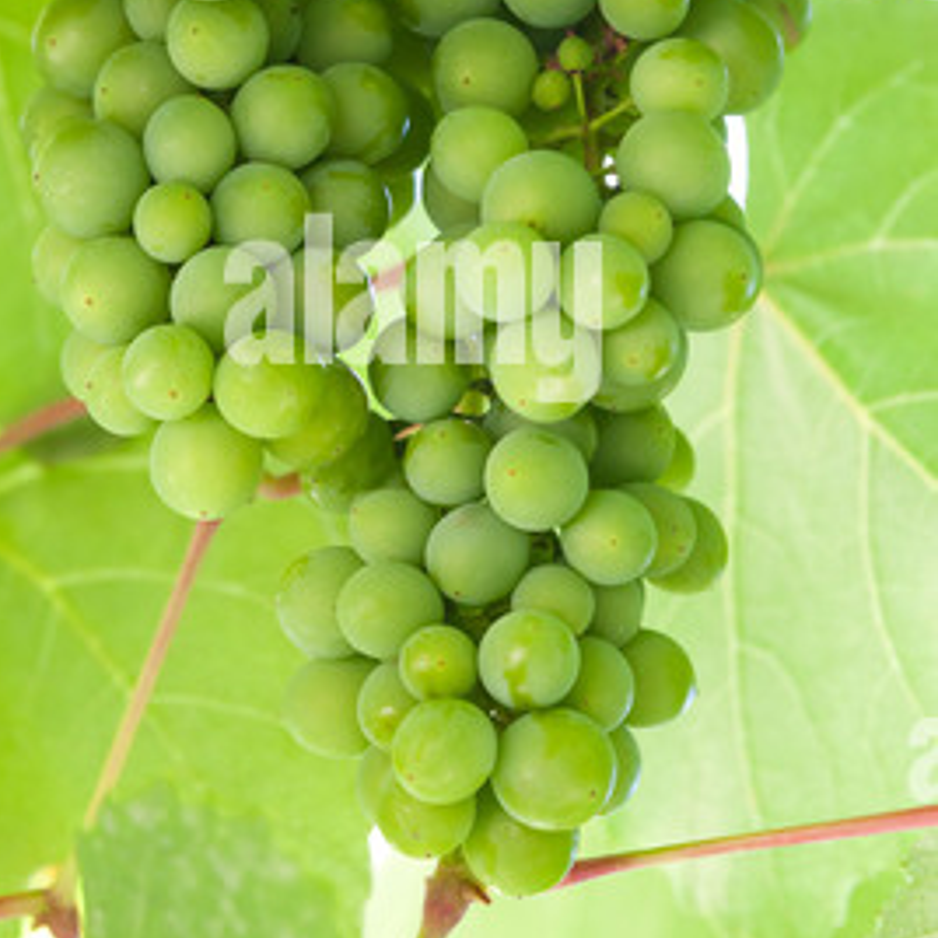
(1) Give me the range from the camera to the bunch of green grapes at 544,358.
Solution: 15.7 inches
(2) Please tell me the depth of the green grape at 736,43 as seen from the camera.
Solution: 17.2 inches
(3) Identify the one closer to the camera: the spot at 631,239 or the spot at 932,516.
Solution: the spot at 631,239
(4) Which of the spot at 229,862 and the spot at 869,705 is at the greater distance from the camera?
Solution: the spot at 869,705
